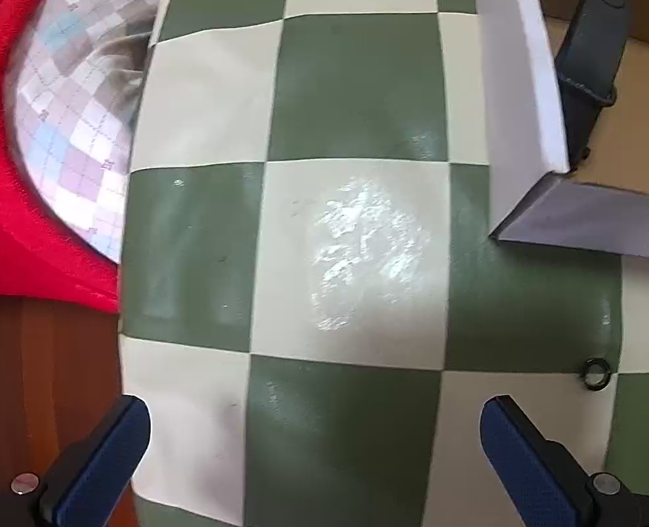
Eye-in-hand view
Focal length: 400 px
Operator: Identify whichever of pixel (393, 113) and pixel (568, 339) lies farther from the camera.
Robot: pixel (393, 113)
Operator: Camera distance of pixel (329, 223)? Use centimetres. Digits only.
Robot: 15.8
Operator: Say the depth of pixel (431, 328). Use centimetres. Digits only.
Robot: 14.5
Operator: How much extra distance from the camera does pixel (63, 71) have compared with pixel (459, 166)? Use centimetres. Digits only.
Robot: 4.0
